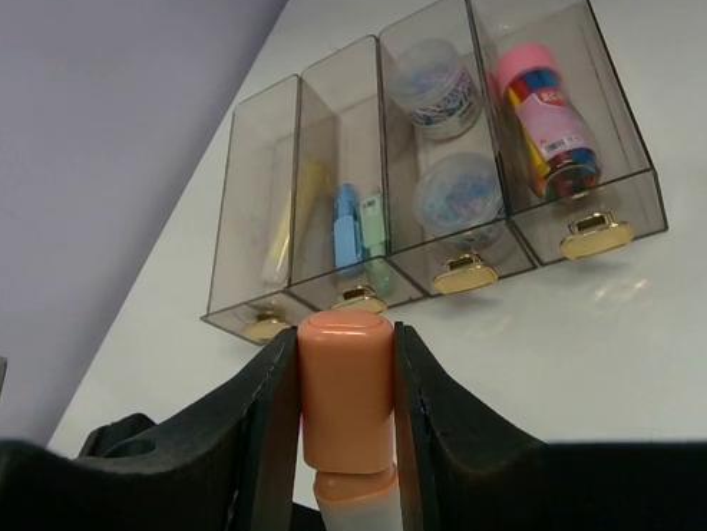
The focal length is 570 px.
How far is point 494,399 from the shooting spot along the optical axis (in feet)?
1.123

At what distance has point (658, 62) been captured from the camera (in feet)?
1.253

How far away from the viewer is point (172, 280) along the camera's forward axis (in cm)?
58.3

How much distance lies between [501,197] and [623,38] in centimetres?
17.5

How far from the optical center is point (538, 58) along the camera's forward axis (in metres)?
0.391

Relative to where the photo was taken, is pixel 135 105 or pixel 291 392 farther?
pixel 135 105

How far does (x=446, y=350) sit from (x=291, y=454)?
27.0 centimetres

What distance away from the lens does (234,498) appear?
73 millimetres

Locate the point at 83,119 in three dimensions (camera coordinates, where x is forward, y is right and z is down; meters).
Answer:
(0.573, -0.270, -0.146)

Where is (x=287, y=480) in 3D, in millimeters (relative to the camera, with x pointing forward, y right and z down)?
(111, -13, 42)

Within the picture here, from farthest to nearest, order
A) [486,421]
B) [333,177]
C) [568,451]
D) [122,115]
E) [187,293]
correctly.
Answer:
1. [122,115]
2. [187,293]
3. [333,177]
4. [486,421]
5. [568,451]

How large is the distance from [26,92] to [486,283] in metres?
0.459

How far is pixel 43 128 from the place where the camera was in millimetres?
548

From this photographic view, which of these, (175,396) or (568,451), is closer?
(568,451)

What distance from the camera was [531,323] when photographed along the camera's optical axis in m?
0.350

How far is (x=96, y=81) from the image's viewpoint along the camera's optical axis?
57.6 cm

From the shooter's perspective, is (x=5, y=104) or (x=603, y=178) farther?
(x=5, y=104)

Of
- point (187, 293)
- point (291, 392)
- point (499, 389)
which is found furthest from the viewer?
point (187, 293)

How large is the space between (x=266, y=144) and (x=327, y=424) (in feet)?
1.520

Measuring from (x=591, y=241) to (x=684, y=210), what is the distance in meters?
0.068

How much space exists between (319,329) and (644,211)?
248mm

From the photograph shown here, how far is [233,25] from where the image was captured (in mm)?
683

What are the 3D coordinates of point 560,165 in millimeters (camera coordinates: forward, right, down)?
(336, 124, -60)
